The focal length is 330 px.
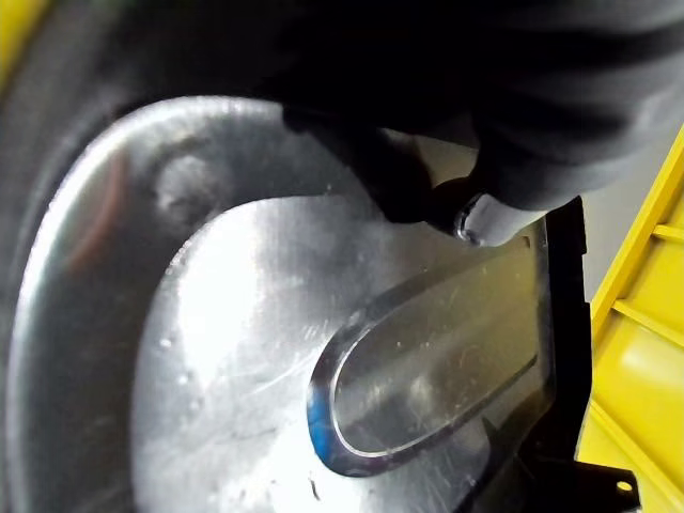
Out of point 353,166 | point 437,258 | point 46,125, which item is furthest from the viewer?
point 437,258

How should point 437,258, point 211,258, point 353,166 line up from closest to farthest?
point 211,258
point 353,166
point 437,258

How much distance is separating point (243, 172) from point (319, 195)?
0.065 ft

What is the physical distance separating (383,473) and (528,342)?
4.27 inches

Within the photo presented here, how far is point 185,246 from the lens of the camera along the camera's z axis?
0.066 m

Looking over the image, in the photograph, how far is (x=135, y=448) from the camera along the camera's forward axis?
6.2cm

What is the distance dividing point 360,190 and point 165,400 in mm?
68

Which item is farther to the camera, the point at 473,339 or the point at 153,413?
the point at 473,339

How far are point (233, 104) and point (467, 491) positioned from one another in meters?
0.158

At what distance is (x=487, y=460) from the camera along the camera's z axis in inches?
5.73

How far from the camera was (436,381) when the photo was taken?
0.390 ft

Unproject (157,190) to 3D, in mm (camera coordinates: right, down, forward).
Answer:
(-36, -16, 63)

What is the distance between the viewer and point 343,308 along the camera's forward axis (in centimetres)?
9.2

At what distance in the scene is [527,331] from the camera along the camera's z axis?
167 millimetres

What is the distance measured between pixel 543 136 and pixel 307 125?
5.1cm

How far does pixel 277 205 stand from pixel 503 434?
14.9 cm

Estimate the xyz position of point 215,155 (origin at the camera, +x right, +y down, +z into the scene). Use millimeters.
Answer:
(-27, -25, 68)

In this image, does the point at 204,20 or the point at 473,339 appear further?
the point at 473,339

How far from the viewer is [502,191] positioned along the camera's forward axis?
79mm

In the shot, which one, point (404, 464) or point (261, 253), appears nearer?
point (261, 253)

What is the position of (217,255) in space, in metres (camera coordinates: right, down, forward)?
(-0.027, -0.004, 0.070)

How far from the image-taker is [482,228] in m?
0.091

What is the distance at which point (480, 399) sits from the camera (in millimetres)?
139
